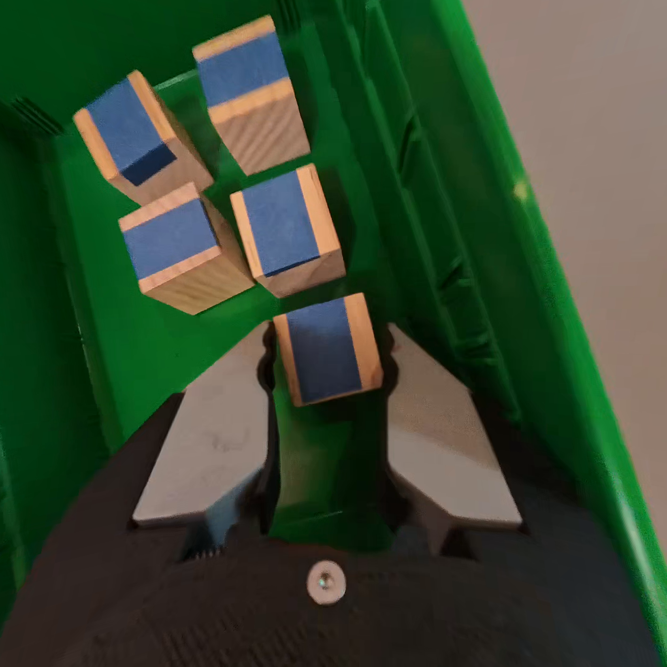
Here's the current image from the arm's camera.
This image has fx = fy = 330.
Prompt: Quick one: depth of the point at (606, 452) (centimetres)? Just the number.
Response: 6.1

Prompt: Depth of the point at (253, 166) from the viewer (centimetres)? Just the number.
Response: 18.3

Prompt: distance camera the point at (570, 191)
(in centimetres) Just the number.
Response: 16.8

Prompt: The point at (342, 486) — depth (centimetres)? Just the number.
Response: 16.0

Prompt: How far does the camera sit from the point at (380, 132) (centimetres)? Just the number.
Response: 13.1

Prompt: Depth of the point at (55, 403) from the viewer (centimetres)? Just the number.
Response: 16.3

